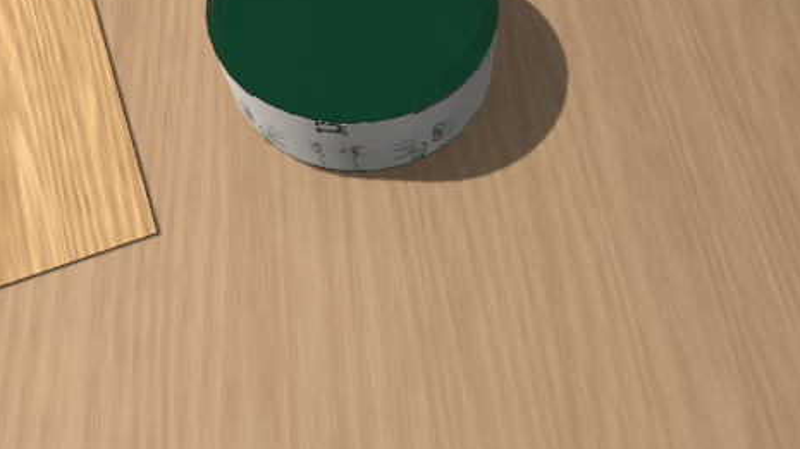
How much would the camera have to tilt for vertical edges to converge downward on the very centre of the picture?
25°
